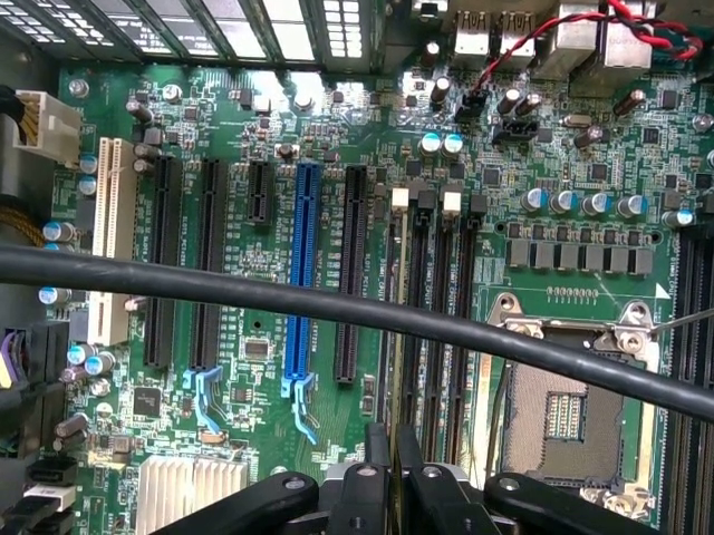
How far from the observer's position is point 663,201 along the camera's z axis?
187 mm

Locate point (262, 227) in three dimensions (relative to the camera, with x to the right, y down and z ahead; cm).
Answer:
(-4.1, -2.0, 19.3)

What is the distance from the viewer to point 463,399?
189 millimetres

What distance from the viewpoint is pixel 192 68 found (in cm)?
19.4

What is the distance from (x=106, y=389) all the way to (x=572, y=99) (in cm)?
24.2

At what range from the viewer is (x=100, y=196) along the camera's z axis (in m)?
0.180

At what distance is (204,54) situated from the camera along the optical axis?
186 millimetres

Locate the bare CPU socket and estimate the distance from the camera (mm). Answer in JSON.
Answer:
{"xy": [557, 412], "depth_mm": 189}

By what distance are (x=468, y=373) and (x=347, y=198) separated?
3.60 inches

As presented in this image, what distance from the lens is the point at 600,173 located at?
0.616ft

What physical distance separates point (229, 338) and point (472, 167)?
13.0 cm

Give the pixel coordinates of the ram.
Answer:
(395, 334)

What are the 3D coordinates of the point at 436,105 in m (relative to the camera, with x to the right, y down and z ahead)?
(0.035, -0.073, 0.191)

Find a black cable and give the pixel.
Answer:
(223, 279)

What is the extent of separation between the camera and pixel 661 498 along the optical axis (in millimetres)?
188

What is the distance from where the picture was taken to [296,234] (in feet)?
0.602

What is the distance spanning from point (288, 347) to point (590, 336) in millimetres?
130
